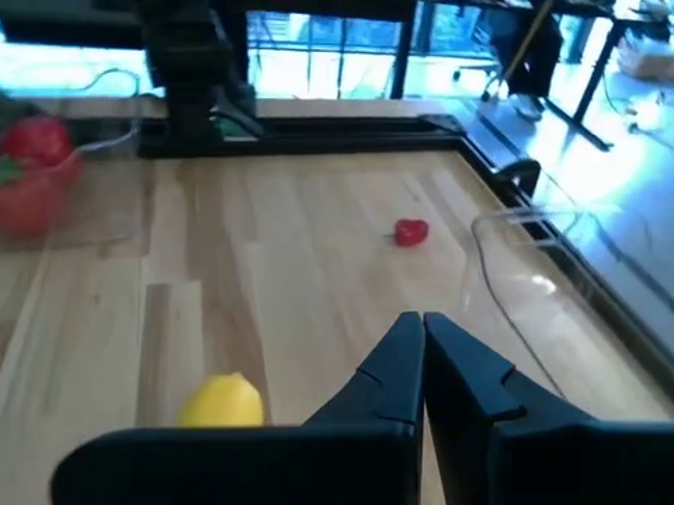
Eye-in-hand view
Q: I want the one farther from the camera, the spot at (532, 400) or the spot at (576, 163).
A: spot at (576, 163)
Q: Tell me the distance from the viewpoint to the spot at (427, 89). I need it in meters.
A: 3.21
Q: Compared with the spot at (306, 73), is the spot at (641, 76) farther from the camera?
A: Yes
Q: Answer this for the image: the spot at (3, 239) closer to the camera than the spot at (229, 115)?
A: Yes
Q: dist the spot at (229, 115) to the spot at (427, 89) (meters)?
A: 2.93
